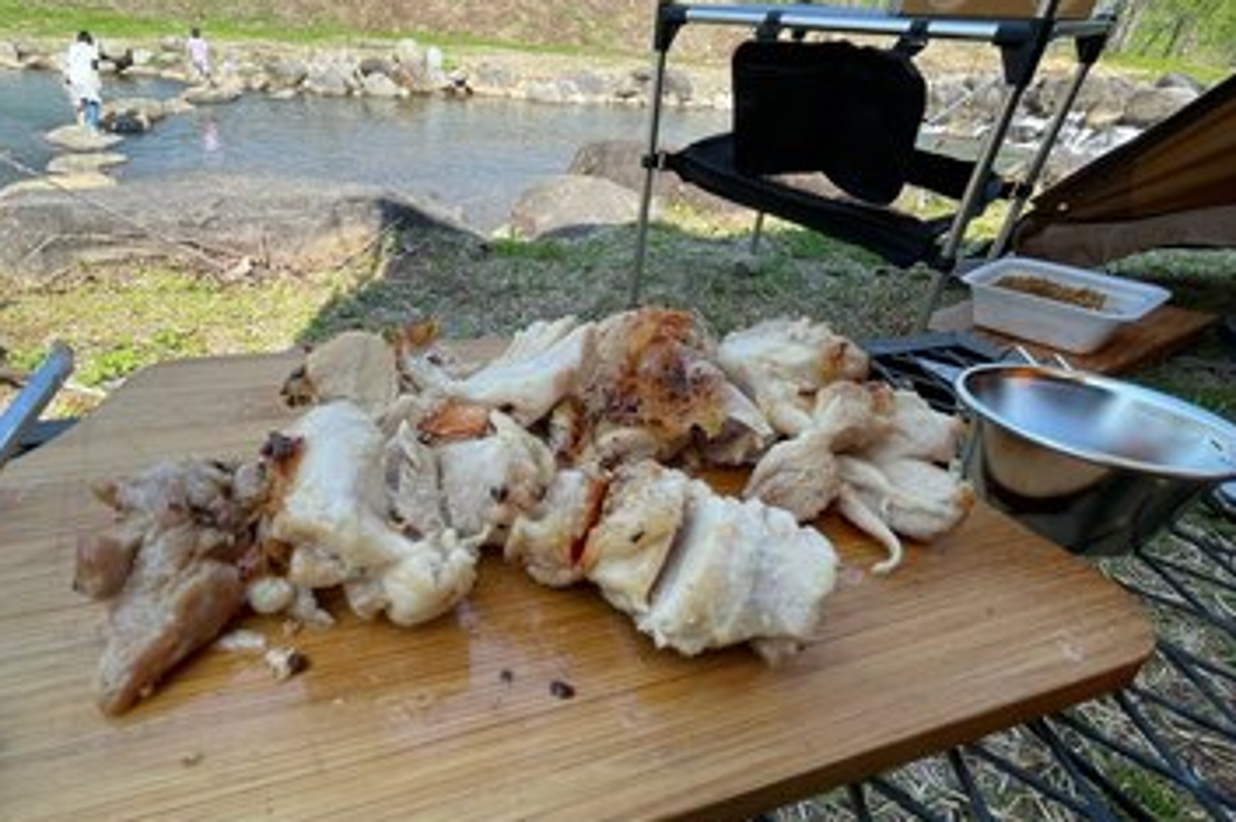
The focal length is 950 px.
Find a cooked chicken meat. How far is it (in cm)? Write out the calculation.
Position in the image: (533, 491)
Endpoints: (78, 547), (961, 435)
Span in the image = sqrt((961 - 78)^2 + (547 - 435)^2) = 890 px
Real span ≈ 29.7 cm
Depth = focal length * real span / span in the image = 950 * 29.7 / 890 = 31.7 cm
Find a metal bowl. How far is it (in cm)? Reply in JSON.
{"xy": [1090, 452], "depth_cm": 32.8}
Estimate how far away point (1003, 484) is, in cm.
35.5
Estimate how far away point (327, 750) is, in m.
0.26
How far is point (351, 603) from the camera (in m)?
0.30
